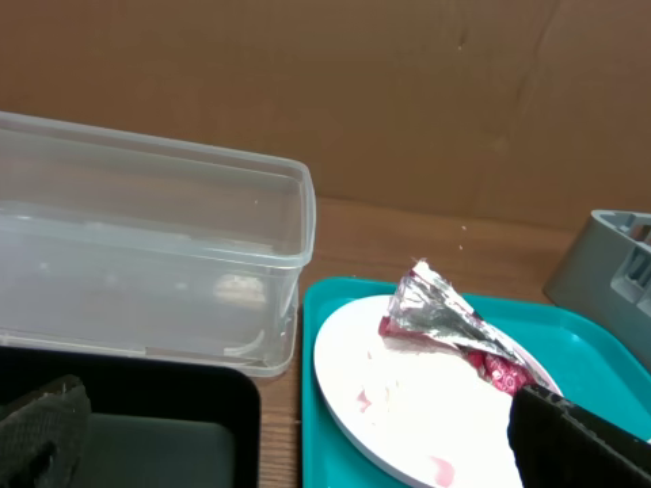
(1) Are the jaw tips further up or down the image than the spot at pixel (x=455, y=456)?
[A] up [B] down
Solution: [A]
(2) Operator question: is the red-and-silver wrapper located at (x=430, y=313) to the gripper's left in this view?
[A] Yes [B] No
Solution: [B]
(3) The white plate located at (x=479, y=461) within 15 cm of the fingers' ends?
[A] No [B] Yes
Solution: [A]
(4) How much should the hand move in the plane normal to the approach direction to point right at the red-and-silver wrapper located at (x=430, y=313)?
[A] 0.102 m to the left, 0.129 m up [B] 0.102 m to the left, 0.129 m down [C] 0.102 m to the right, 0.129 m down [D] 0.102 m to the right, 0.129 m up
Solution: [C]
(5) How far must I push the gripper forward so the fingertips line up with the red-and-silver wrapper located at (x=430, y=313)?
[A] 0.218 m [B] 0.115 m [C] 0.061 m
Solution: [A]
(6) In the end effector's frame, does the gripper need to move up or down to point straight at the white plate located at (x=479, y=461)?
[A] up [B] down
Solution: [B]
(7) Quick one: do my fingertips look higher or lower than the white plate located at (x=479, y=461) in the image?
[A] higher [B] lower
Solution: [A]
